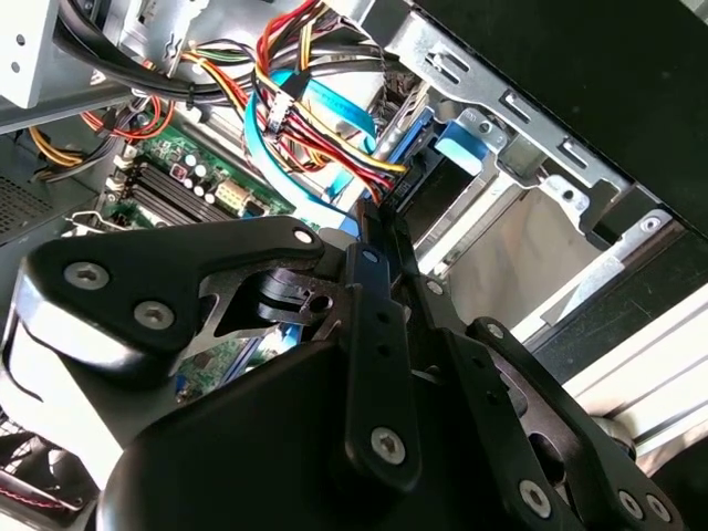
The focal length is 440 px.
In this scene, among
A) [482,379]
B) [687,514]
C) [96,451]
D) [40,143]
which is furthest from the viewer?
[687,514]

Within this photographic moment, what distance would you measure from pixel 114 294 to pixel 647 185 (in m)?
0.135

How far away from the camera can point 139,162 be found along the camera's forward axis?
1.016 feet

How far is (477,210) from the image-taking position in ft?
0.504

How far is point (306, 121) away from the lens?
0.145 metres

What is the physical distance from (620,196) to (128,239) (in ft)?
0.437

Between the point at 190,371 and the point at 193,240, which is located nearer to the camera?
the point at 193,240

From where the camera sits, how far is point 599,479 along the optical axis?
82mm

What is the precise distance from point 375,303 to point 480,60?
7.4 centimetres

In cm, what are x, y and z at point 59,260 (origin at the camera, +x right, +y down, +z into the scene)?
(-4.9, 0.0, 7.2)

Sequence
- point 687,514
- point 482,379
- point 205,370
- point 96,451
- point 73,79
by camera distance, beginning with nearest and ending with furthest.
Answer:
point 96,451 → point 482,379 → point 73,79 → point 205,370 → point 687,514

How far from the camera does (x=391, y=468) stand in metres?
0.062

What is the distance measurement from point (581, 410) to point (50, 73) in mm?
257

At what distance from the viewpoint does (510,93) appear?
0.398ft

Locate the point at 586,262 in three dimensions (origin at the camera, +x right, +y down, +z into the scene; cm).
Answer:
(7.9, 0.0, 14.6)

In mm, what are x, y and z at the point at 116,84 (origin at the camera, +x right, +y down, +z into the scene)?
(-142, -108, 261)

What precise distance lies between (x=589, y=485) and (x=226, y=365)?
36.6cm

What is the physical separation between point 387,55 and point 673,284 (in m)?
0.157

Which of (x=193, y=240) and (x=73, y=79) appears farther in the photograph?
(x=73, y=79)

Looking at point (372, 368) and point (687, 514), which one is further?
point (687, 514)

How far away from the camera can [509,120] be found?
0.125m

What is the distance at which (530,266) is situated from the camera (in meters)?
0.219

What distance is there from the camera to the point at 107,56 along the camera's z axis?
214mm
